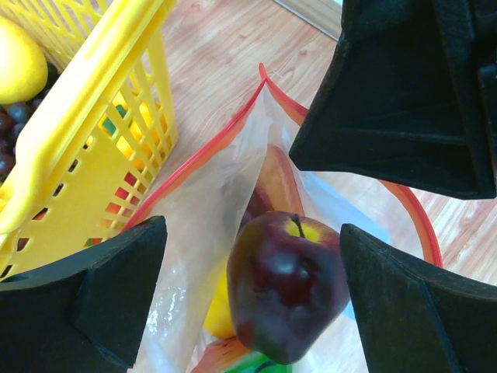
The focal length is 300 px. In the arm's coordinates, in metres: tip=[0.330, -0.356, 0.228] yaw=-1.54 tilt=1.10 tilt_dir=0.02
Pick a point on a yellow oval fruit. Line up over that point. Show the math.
Yellow oval fruit: pixel (23, 61)
Going straight down, the gripper lands at: (251, 231)
Error right in the picture ≈ -0.215 m
Error up in the picture ≈ 0.158 m
Picture right, in the arm's axes = (cos(yaw), sin(yaw)) = (cos(-1.54), sin(-1.54)) = (0.031, -1.000)
Picture up, in the arm's axes = (-sin(yaw), cos(yaw)) = (1.000, 0.031)
Move = error right × picture right + error up × picture up = -0.215 × (0.031, -1.000) + 0.158 × (1.000, 0.031) = (0.151, 0.220) m
Goal = tip + move = (0.330, -0.356) + (0.151, 0.220) = (0.481, -0.136) m
Distance to move = √(0.151² + 0.220²) = 0.267 m
Lined up to begin with (within 0.02 m)? 0.267 ≥ 0.02, so no
